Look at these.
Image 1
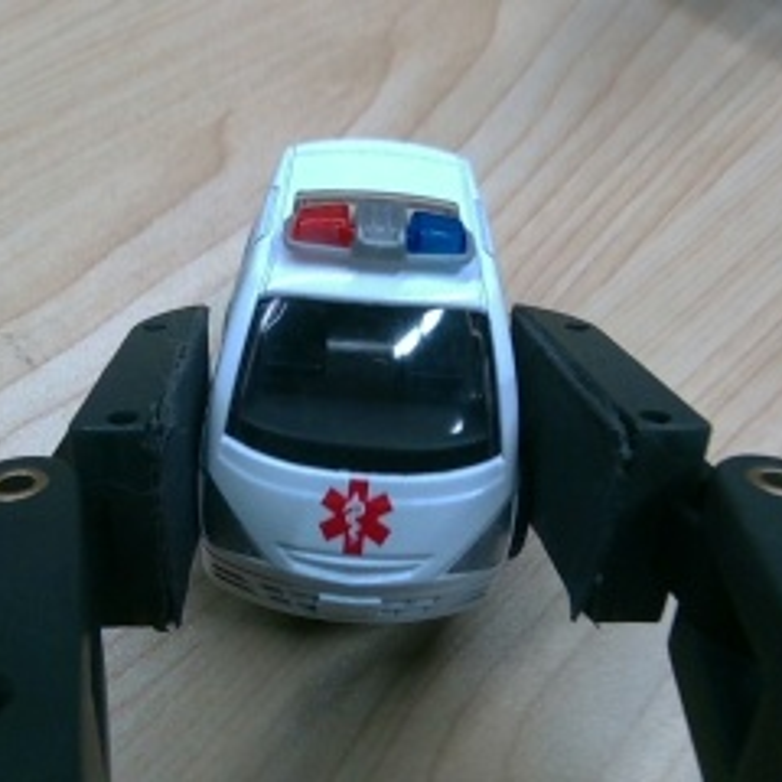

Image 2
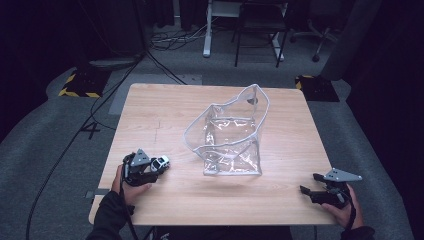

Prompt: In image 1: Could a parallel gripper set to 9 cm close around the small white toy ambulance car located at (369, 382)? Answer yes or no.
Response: Yes.

